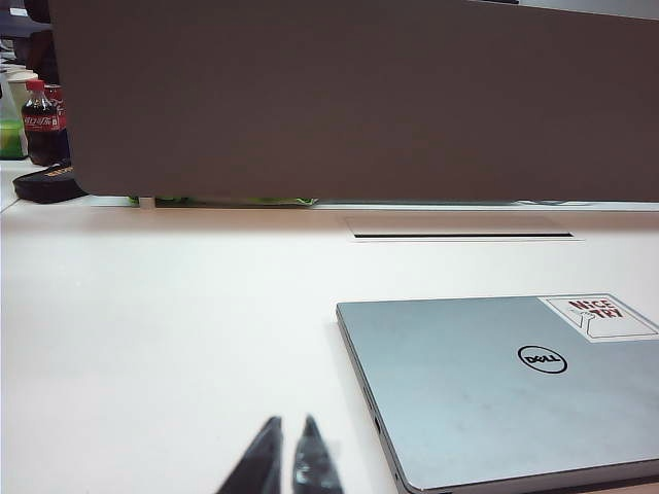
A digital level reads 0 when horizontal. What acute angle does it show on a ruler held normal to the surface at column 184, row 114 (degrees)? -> 4°
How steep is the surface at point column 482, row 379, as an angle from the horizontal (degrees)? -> 1°
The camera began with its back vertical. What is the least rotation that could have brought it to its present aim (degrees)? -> 22°
